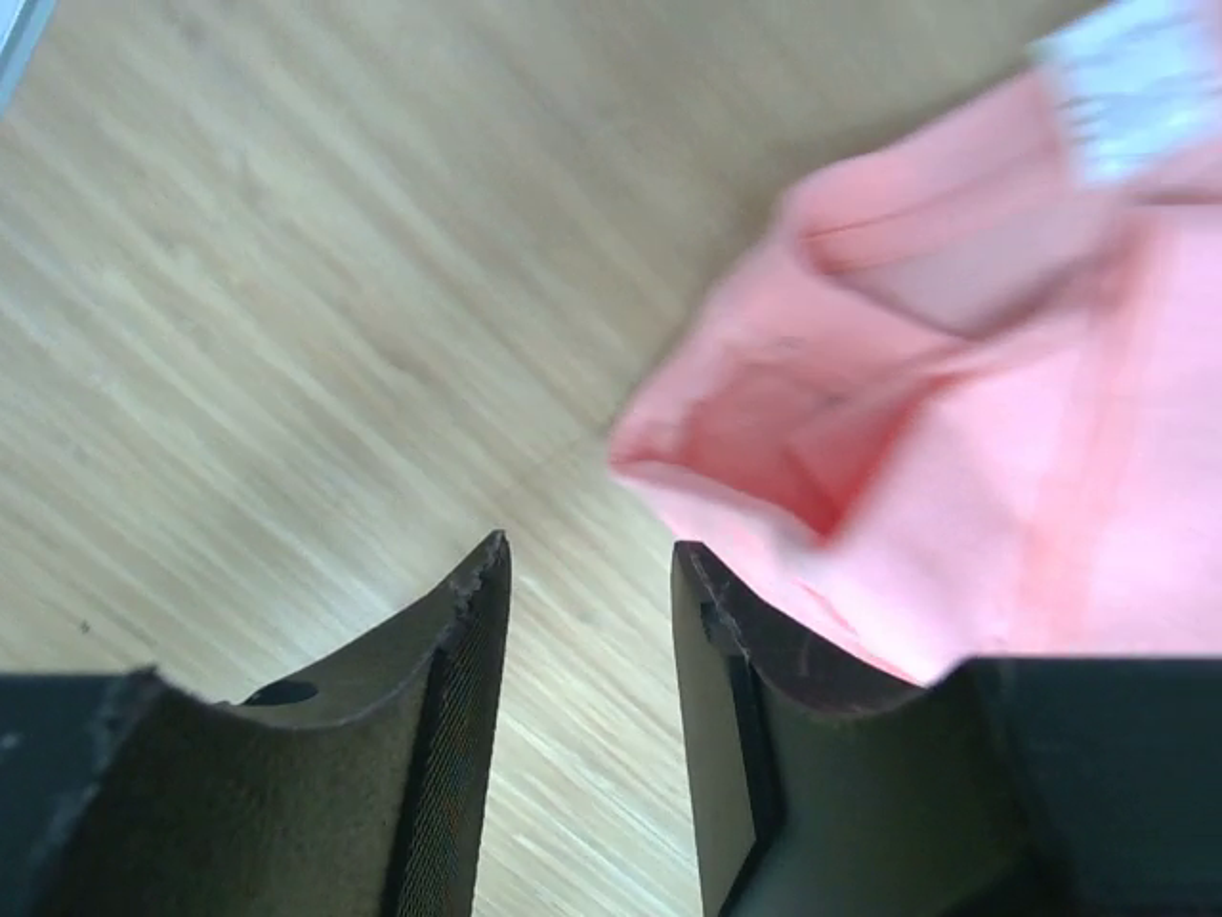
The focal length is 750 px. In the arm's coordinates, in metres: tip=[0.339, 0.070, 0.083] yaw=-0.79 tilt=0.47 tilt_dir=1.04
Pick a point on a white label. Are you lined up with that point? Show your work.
White label: at (1135, 67)
Going straight down, the gripper lands at: (629, 424)
Error right in the image ≈ 0.104 m
Error up in the image ≈ 0.090 m
Image right, in the arm's axes = (cos(yaw), sin(yaw)) = (cos(-0.79), sin(-0.79)) = (0.704, -0.710)
Image up, in the arm's axes = (-sin(yaw), cos(yaw)) = (0.710, 0.704)
Move = error right · image right + error up · image up = 0.104 · (0.704, -0.710) + 0.090 · (0.710, 0.704) = (0.137, -0.010) m
New position = tip + move = (0.339, 0.070) + (0.137, -0.010) = (0.476, 0.060) m
Distance to move = √(0.137² + (-0.010)²) = 0.137 m
Lined up (within 0.02 m)? 0.137 ≥ 0.02, so no
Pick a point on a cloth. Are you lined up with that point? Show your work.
Cloth: at (936, 421)
Going straight down, the gripper lands at: (629, 424)
Error right in the image ≈ 0.082 m
Error up in the image ≈ 0.007 m
Image right, in the arm's axes = (cos(yaw), sin(yaw)) = (cos(-0.79), sin(-0.79)) = (0.704, -0.710)
Image up, in the arm's axes = (-sin(yaw), cos(yaw)) = (0.710, 0.704)
Move = error right · image right + error up · image up = 0.082 · (0.704, -0.710) + 0.007 · (0.710, 0.704) = (0.063, -0.053) m
New position = tip + move = (0.339, 0.070) + (0.063, -0.053) = (0.402, 0.017) m
Distance to move = √(0.063² + (-0.053)²) = 0.082 m
Lined up (within 0.02 m)? 0.082 ≥ 0.02, so no
